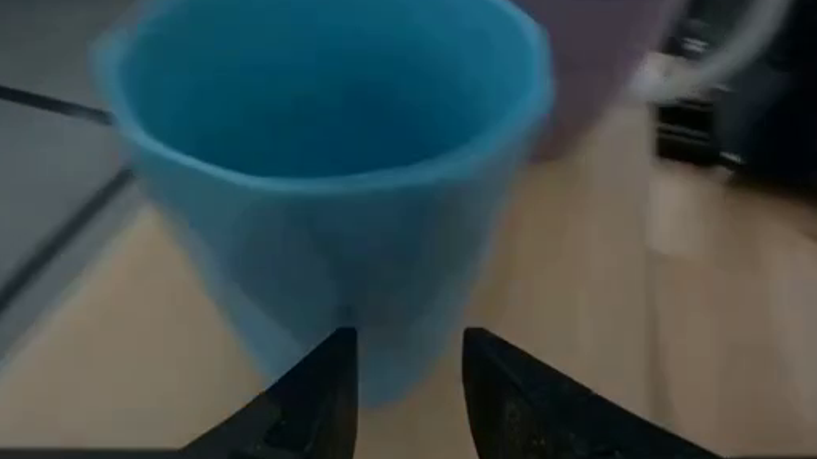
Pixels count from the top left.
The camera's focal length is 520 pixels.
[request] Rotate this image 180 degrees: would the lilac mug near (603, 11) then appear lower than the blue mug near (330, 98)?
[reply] yes
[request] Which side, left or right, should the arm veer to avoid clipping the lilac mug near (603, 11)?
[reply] left
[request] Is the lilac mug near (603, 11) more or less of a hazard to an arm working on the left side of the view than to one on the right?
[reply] less
